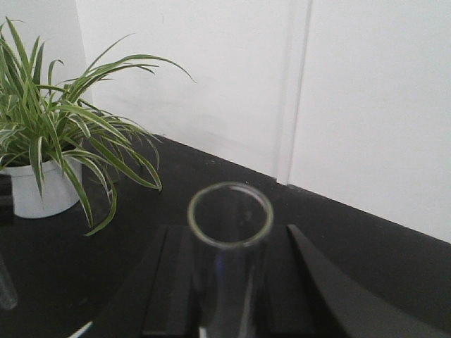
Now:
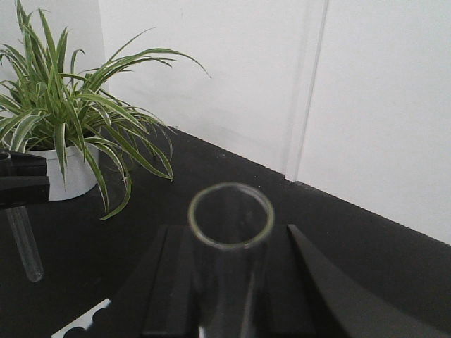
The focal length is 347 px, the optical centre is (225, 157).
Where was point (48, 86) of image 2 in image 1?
[24, 99]
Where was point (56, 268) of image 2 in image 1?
[38, 292]
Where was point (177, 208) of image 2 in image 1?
[166, 219]
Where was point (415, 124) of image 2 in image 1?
[406, 121]
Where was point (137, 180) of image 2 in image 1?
[122, 192]
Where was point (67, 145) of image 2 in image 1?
[45, 159]
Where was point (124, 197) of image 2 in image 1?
[110, 211]
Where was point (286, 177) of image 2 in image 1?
[278, 181]
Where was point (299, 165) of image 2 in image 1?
[291, 168]
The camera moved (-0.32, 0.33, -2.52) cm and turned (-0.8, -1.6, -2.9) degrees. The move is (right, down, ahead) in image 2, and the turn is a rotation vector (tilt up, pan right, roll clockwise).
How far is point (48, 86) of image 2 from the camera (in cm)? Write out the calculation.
Match in image 1: (24, 99)
Lens distortion: small
Corrected for the turn = (24, 99) rotated by (0.8, 1.6, 2.9) degrees = (39, 85)
Parallax in x = 39 − 48 = -9 px, too small to triangulate
Estimated depth ≈ 65.9 cm
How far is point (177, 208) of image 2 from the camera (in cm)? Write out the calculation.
Match in image 1: (166, 219)
Lens distortion: small
Corrected for the turn = (166, 219) rotated by (0.8, 1.6, 2.9) degrees = (173, 211)
Parallax in x = 173 − 177 = -4 px, too small to triangulate
Estimated depth ≈ 72.6 cm
